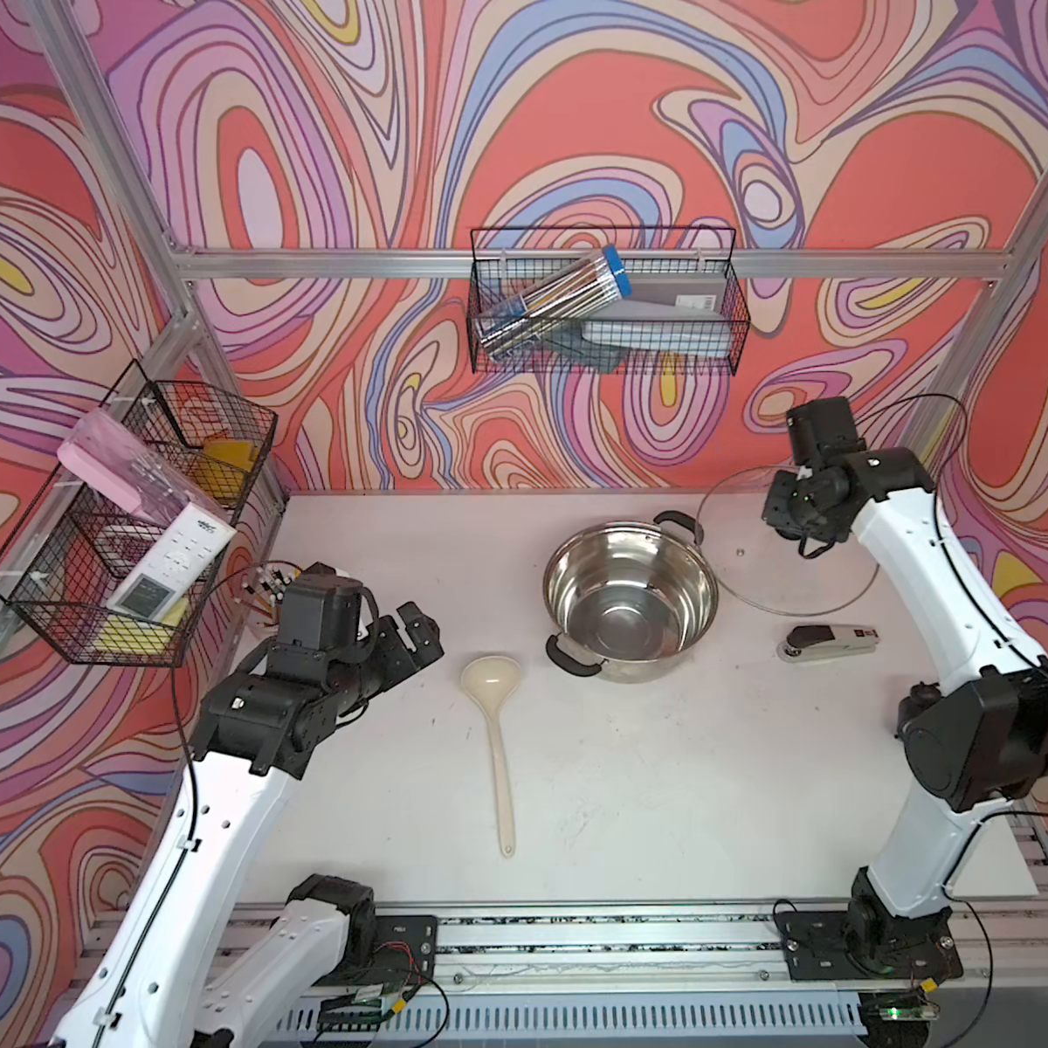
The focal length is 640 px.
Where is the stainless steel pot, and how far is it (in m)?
(628, 601), 1.068 m
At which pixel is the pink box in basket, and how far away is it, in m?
(117, 460), 0.721 m
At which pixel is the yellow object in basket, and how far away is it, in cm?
(225, 463), 79.1 cm
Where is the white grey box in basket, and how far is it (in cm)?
(682, 313), 89.8 cm
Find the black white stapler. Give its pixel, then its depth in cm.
(803, 643), 96.9 cm
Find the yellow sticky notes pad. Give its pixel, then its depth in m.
(114, 636), 0.737 m
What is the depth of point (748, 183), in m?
0.863
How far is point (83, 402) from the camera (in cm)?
75.0
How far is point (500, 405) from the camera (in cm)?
112.5
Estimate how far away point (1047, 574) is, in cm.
86.6
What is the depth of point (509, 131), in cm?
80.8
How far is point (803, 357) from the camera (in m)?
1.056
